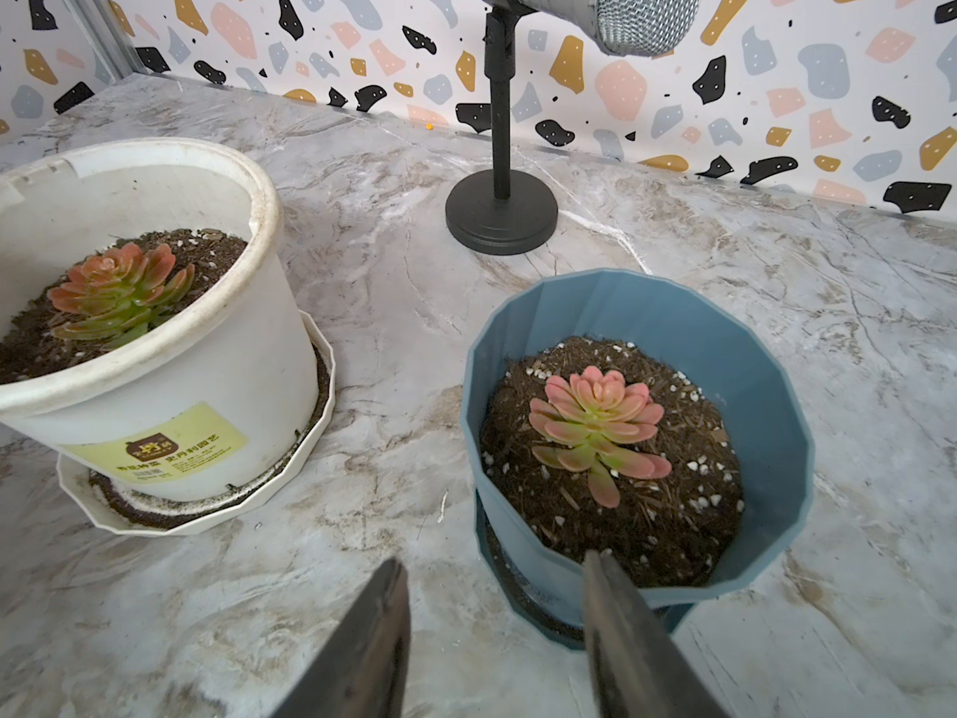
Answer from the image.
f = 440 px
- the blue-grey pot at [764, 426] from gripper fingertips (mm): 151
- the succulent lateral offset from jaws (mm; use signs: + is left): -42
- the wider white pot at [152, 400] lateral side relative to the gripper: left
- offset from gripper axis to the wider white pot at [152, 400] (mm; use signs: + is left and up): [152, -24]
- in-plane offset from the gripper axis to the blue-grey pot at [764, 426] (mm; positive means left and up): [-115, -34]
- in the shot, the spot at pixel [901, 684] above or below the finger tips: below
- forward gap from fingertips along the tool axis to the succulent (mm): 97
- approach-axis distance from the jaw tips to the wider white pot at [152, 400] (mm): 94
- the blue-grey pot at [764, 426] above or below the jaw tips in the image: above
